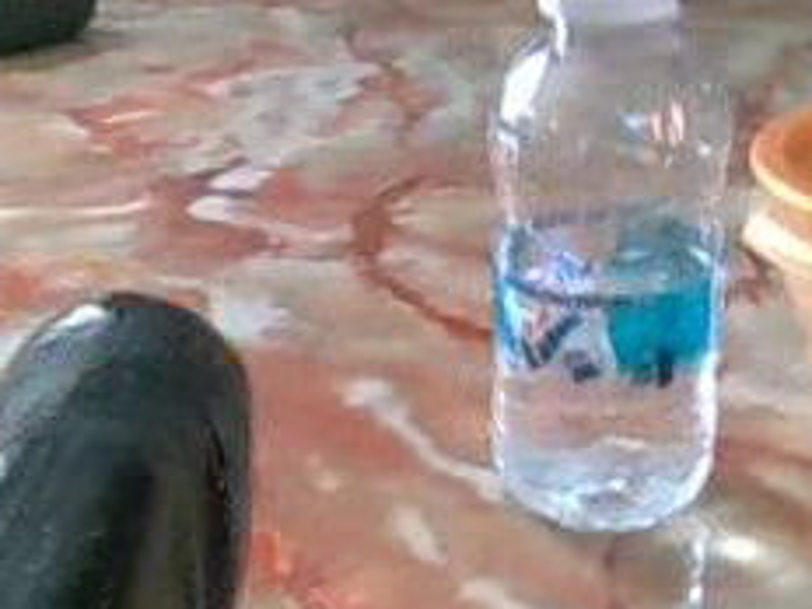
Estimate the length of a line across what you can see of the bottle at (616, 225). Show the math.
Actual size: about 5.2 cm
Edge pixels: (498, 225), (729, 225)
Apparent size = 729 - 498 = 231 px
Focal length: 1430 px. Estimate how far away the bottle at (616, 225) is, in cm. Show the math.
Distance = focal length * actual size / apparent size = 1430 * 5.2 / 231 = 32.2 cm
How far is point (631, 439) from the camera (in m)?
0.33
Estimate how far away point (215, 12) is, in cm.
85.4
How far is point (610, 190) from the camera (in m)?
0.31
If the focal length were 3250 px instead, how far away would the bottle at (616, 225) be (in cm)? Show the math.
Distance = focal length * actual size / apparent size = 3250 * 5.2 / 231 = 73.2 cm
